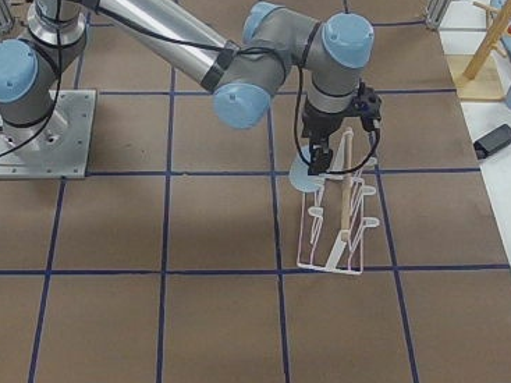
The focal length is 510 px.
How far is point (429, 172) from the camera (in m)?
1.175
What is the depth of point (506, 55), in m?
1.437
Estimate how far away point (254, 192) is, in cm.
115.2
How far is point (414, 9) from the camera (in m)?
1.435
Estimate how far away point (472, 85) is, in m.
1.390
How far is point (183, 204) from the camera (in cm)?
114.2
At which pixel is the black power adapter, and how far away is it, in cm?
(504, 134), 129.8 cm
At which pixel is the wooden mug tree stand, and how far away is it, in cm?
(481, 74), 140.0 cm
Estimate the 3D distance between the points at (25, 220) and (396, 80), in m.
0.960
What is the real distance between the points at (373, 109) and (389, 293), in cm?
38.2
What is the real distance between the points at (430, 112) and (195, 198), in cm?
62.1
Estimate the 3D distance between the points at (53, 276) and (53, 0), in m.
0.540
